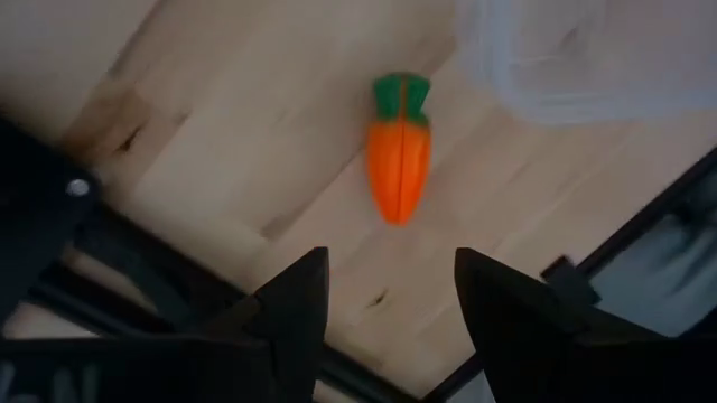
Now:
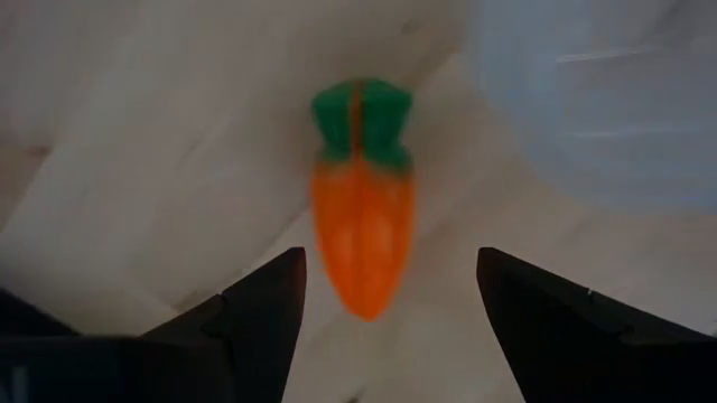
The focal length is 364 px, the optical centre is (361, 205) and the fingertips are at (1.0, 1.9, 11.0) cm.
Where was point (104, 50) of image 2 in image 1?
[231, 56]
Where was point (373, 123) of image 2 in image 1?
[411, 97]
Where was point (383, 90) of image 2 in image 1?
[417, 77]
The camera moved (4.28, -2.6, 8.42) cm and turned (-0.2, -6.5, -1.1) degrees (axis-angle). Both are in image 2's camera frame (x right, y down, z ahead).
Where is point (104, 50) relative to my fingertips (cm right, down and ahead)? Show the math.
In image 1: (231, 56)
Lens distortion: small
With the camera's turn undone = (231, 56) rotated by (0.2, 6.5, 1.1) degrees = (279, 57)
Shift in x = 279 - 104 = 175 px
Pixels from centre = 279 - 361 = -82 px
Depth = (focal length · move right - pixels from centre · move ahead) / shift = (364 · 4.28 - (-82) · 8.42) / 175 = (1557.92 - (-690.44)) / 175 = 2248.36 / 175 = 12.8 cm
Right of the camera = (x - centre x) · depth / focal length = (104 - 361) · 12.8 / 364 = -9.0 cm
Down from the camera = (y - centre y) · depth / focal length = (50 - 205) · 12.8 / 364 = -5.5 cm
From the fingertips = (right, down, depth) - fingertips = (-9.0, -5.5, 12.8) - (1.0, 1.9, 11.0) = (-10.0, -7.4, 1.8) cm
If I closed now, would that point be between the fingertips? no
